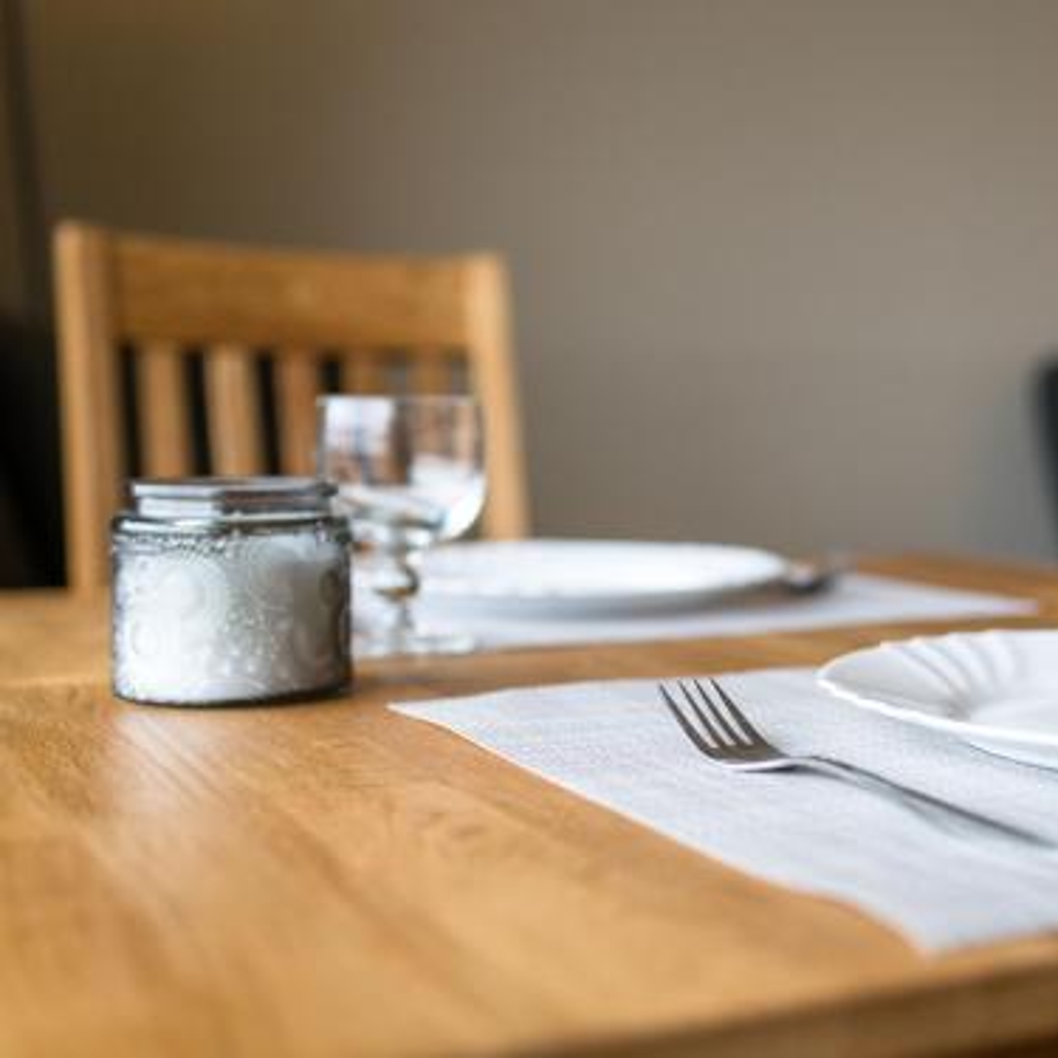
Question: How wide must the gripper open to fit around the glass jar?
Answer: Width-wise, the glass jar comes in at 94 mm.

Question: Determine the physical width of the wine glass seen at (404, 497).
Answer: Measured across, the wine glass seen at (404, 497) comes to 70 mm.

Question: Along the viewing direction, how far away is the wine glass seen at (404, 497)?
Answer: As far as I can tell, the wine glass seen at (404, 497) is 1301 mm from the camera.

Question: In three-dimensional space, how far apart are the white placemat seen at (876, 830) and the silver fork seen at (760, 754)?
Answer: As the crow flies, the white placemat seen at (876, 830) to the silver fork seen at (760, 754) is 103 mm.

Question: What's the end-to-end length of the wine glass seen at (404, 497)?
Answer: The estimate for the length of the wine glass seen at (404, 497) is 124 mm.

